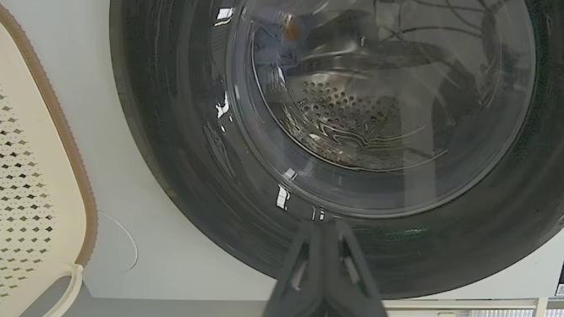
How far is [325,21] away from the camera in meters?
0.373

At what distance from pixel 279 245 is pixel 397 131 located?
0.168 meters

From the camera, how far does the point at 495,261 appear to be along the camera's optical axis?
1.259 ft

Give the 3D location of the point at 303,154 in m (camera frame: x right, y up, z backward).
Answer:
(0.024, 0.004, -0.437)

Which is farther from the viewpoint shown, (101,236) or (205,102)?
(101,236)

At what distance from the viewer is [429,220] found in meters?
0.397

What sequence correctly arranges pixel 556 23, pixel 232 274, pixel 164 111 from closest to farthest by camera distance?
pixel 556 23
pixel 164 111
pixel 232 274

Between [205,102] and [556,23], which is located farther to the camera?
[205,102]

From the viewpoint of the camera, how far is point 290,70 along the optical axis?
0.399 meters

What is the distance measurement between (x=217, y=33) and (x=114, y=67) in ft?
0.310

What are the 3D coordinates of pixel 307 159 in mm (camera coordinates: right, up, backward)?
(27, -1, -439)

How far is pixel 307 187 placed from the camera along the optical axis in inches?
17.33

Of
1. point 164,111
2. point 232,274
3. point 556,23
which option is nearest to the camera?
point 556,23

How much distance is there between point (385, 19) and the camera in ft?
1.180

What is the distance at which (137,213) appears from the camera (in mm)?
504

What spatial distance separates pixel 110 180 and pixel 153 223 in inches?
2.71

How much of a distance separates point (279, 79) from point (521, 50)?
0.220m

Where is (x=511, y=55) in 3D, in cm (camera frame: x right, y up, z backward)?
(19.9, 9.0, -33.7)

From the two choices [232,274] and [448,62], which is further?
[232,274]

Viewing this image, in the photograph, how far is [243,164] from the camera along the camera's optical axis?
41.1 centimetres

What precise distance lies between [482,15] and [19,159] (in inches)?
18.31

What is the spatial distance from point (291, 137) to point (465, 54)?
186 mm

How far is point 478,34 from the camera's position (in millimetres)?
341
